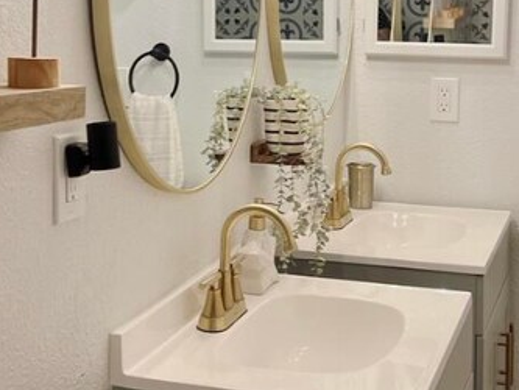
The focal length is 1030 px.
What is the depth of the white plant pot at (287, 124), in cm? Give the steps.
Endpoints: (284, 93), (284, 158)
Real size ≈ 13.8 cm
Size in pixels = 158 − 93 = 65 px
Depth = focal length × real size / size in pixels = 1030 × 13.8 / 65 = 218.7 cm
